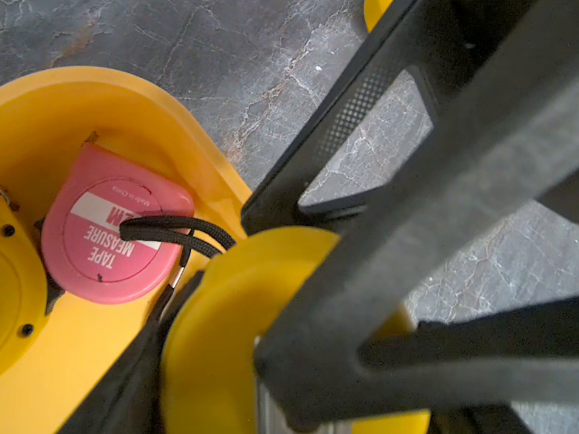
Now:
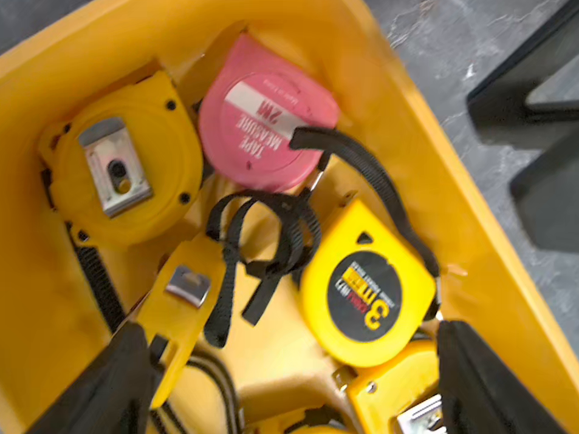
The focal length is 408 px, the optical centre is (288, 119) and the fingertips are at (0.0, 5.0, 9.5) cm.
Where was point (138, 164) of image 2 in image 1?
out of view
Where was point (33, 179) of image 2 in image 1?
out of view
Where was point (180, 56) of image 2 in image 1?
[22, 172]
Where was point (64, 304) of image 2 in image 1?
out of view
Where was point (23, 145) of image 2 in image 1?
out of view
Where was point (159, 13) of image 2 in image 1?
out of view
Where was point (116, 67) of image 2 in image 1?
out of view
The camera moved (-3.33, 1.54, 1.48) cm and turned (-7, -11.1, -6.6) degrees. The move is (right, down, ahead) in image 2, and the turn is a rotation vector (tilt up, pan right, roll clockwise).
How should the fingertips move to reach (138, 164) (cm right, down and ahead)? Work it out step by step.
Same point in image 1: out of view, so can't triangulate
Estimated depth ≈ 16.3 cm
Right of the camera = (x − centre x) × depth ÷ focal length = (138 − 288) × 16.3 ÷ 408 = -6.0 cm
Down from the camera = (y − centre y) × depth ÷ focal length = (164 − 119) × 16.3 ÷ 408 = 1.8 cm
From the fingertips = (right, down, depth) − fingertips = (-6.0, 1.8, 16.3) − (0.0, 5.0, 9.5) = (-6.0, -3.2, 6.8) cm
Is that point where the fingertips would close? no
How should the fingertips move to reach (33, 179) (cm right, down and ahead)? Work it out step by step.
Same point in image 1: out of view, so can't triangulate
Estimated depth ≈ 17.5 cm
Right of the camera ≈ -11.0 cm
Down from the camera ≈ 2.4 cm
From the fingertips = (right, down, depth) − fingertips = (-11.0, 2.4, 17.5) − (0.0, 5.0, 9.5) = (-11.0, -2.6, 8.0) cm
Is that point where the fingertips would close? no
